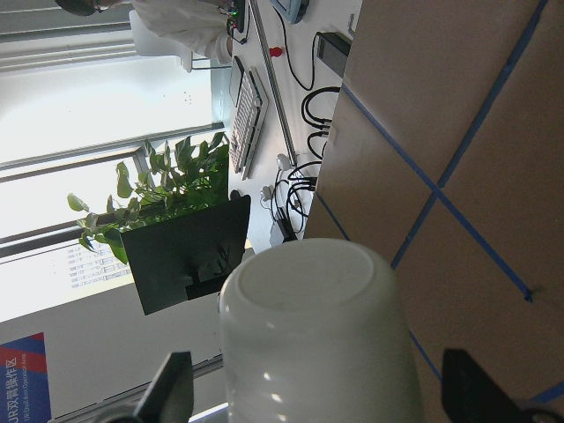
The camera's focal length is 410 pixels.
### Is it more than 60 millimetres from the camera to the spot at x=307, y=403?
yes

### Is it more than 89 millimetres from the camera to the cup at pixel x=317, y=336?
yes

### Is it more than 3000 millimetres from the camera to the spot at x=211, y=16?
no

### Is it more than 200 millimetres from the camera to the spot at x=470, y=149?
yes

### Is it more than 1700 millimetres from the camera to the spot at x=281, y=222?
no

### Is it more than 200 millimetres from the camera to the spot at x=327, y=324?
no

### Need depth of the spot at x=358, y=99 from the camera. Use millimetres.
The depth is 607 millimetres.

